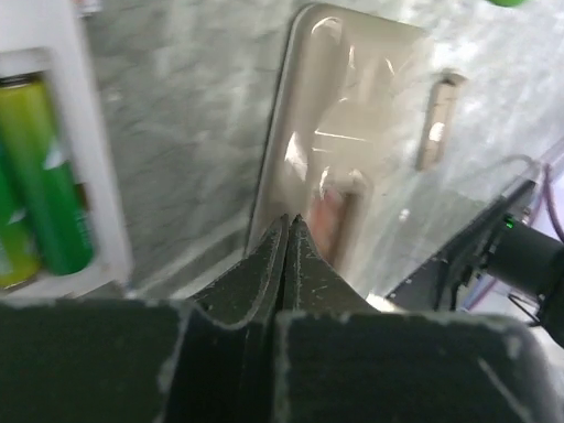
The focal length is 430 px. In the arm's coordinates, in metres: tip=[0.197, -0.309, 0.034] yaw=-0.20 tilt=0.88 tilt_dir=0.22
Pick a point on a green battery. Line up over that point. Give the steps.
Green battery: at (20, 106)
Where the gripper would land: (248, 202)
Offset right in the image ≈ -0.064 m
Offset up in the image ≈ 0.064 m
Image right, in the arm's axes = (cos(yaw), sin(yaw)) = (cos(-0.20), sin(-0.20)) = (0.980, -0.199)
Image up, in the arm's axes = (-sin(yaw), cos(yaw)) = (0.199, 0.980)
Move = offset right × image right + offset up × image up = -0.064 × (0.980, -0.199) + 0.064 × (0.199, 0.980) = (-0.050, 0.075) m
Goal = tip + move = (0.197, -0.309) + (-0.050, 0.075) = (0.147, -0.234) m
Length of the move = √((-0.050)² + 0.075²) = 0.090 m
Lined up before the move (within 0.02 m)? 0.090 ≥ 0.02, so no
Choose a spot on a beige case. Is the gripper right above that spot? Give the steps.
Beige case: at (353, 125)
Where the gripper would land: (248, 202)
Offset right in the image ≈ 0.027 m
Offset up in the image ≈ 0.031 m
Image right, in the arm's axes = (cos(yaw), sin(yaw)) = (cos(-0.20), sin(-0.20)) = (0.980, -0.199)
Image up, in the arm's axes = (-sin(yaw), cos(yaw)) = (0.199, 0.980)
Move = offset right × image right + offset up × image up = 0.027 × (0.980, -0.199) + 0.031 × (0.199, 0.980) = (0.033, 0.025) m
Goal = tip + move = (0.197, -0.309) + (0.033, 0.025) = (0.230, -0.284) m
Length of the move = √(0.033² + 0.025²) = 0.041 m
Lined up (within 0.02 m)? 0.041 ≥ 0.02, so no
